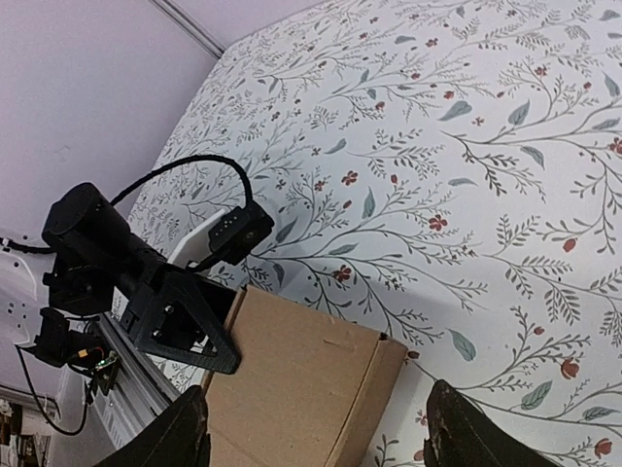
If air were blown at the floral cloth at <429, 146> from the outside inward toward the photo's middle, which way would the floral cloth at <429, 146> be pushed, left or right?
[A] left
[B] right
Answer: A
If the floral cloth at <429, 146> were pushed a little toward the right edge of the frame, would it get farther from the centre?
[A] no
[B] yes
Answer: B
